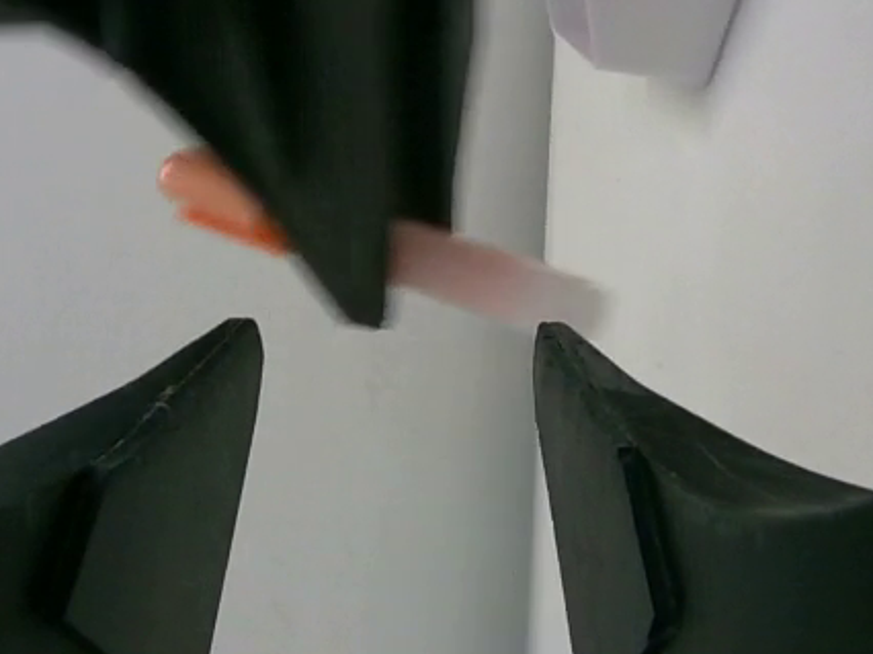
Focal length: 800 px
1. whats the distance gripper tips -> the stubby orange highlighter @ (507, 288)
Round it.
3 centimeters
